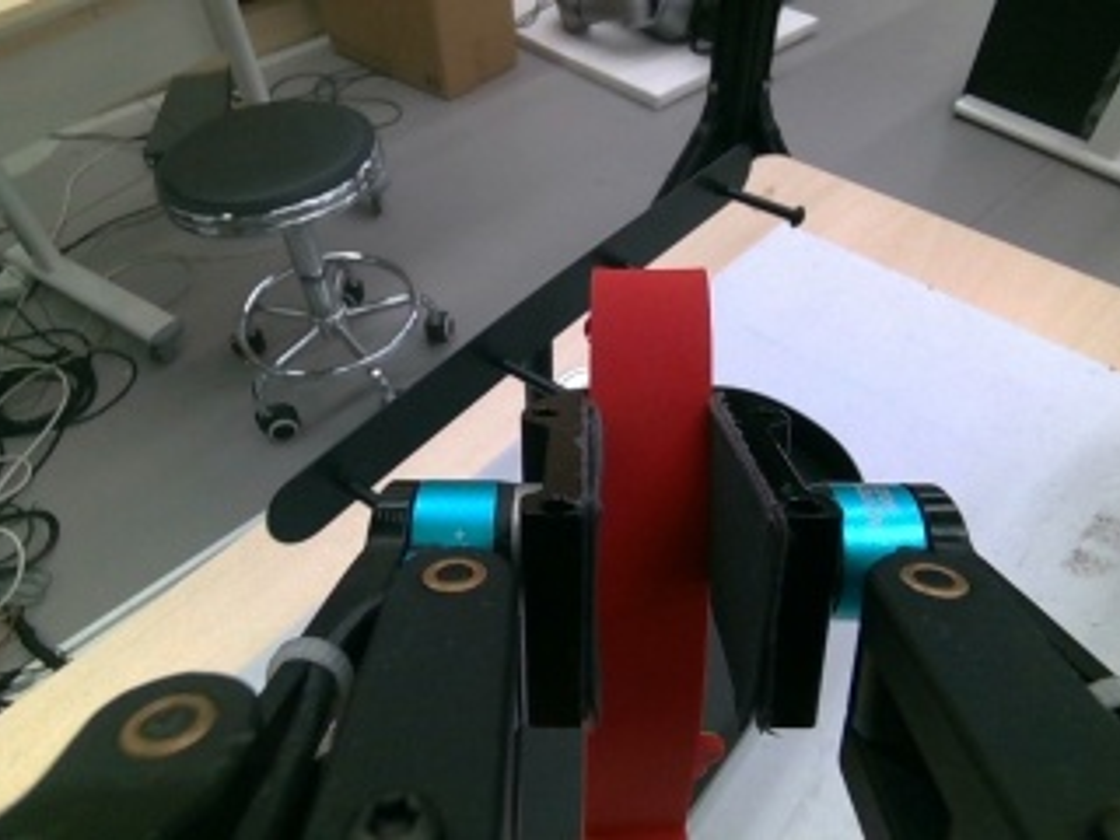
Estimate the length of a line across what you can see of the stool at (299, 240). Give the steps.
True size ~ 46.2 cm
Edges: (242, 110), (356, 370)
Apparent size = sqrt((356 - 242)**2 + (370 - 110)**2) = 284 px
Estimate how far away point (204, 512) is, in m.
1.212
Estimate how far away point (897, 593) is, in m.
0.068
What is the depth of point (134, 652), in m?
0.406
